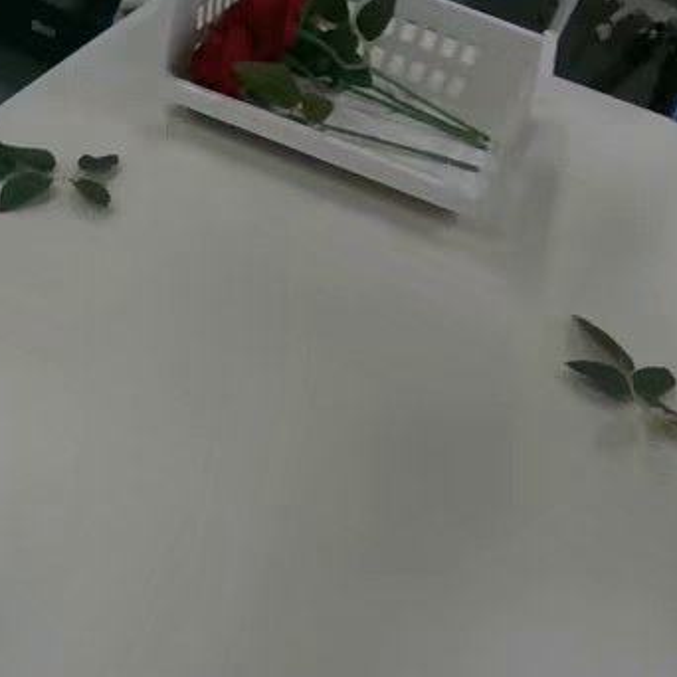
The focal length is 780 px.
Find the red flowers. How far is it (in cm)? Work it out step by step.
Pixel: (256, 28)
Edge pixels: (228, 8), (286, 52)
Apparent size = √((286 - 228)² + (52 - 8)²) = 73 px
Actual size ≈ 7.2 cm
Depth = focal length · actual size / apparent size = 780 · 7.2 / 73 = 76.9 cm
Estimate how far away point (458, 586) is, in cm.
46.7
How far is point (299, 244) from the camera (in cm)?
66.8
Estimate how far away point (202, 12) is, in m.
0.77
